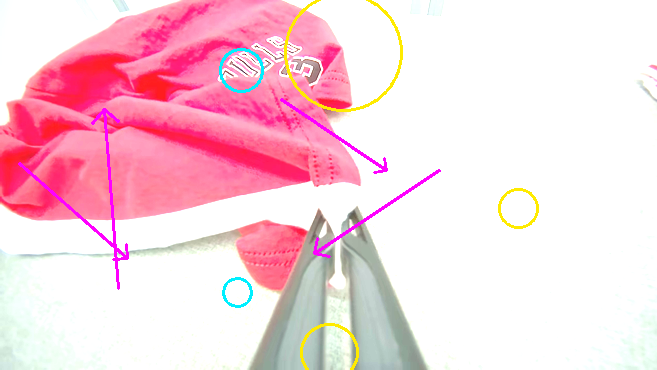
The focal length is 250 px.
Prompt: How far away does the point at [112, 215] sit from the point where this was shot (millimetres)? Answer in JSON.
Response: {"value_mm": 136}

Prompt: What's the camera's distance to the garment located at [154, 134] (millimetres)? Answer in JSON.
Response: {"value_mm": 145}

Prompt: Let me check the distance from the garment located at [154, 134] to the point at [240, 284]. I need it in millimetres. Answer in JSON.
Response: {"value_mm": 100}

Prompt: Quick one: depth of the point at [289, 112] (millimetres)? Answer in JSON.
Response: {"value_mm": 138}

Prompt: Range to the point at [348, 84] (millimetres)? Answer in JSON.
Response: {"value_mm": 168}

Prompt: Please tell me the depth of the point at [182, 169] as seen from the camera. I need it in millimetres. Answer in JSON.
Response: {"value_mm": 131}

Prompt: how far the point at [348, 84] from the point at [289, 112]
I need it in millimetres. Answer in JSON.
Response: {"value_mm": 53}

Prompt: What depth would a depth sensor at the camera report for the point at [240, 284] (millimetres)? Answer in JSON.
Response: {"value_mm": 117}

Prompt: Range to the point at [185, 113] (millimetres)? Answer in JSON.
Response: {"value_mm": 133}

